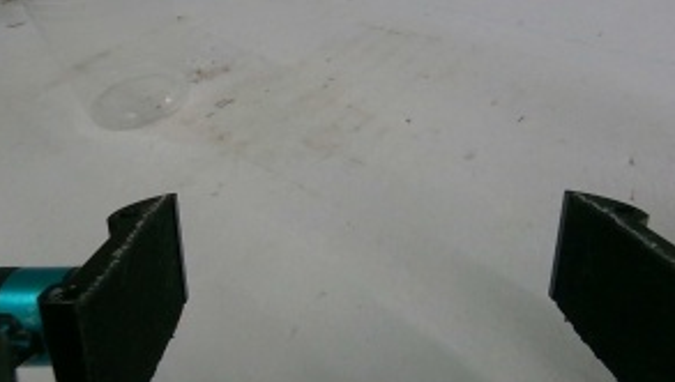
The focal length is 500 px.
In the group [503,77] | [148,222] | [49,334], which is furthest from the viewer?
[503,77]

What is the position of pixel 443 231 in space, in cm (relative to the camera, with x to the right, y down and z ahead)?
(3.4, 1.3, 16.3)

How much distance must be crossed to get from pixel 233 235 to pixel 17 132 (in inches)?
5.02

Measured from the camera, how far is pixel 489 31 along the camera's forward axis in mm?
263

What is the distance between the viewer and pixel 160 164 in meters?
0.194

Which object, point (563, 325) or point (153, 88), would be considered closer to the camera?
point (563, 325)

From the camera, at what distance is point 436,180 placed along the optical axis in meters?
0.180

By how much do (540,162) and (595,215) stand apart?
10.2cm

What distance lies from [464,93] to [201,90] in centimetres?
11.9

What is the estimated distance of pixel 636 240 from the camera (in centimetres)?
7.9

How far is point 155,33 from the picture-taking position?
19.9cm

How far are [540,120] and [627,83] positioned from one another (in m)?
0.051

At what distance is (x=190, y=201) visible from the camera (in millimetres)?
177

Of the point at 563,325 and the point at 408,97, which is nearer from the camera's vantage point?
the point at 563,325

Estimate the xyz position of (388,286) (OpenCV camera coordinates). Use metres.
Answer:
(0.015, 0.028, 0.148)

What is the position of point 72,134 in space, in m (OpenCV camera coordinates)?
(-0.116, -0.025, 0.213)

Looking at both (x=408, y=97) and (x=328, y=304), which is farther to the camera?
(x=408, y=97)

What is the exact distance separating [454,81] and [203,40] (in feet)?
0.451

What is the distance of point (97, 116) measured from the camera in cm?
21.1

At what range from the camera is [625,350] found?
82mm

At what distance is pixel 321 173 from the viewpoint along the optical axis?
18.6 centimetres

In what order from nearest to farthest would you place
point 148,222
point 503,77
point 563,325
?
1. point 148,222
2. point 563,325
3. point 503,77

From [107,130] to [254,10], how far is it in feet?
0.417
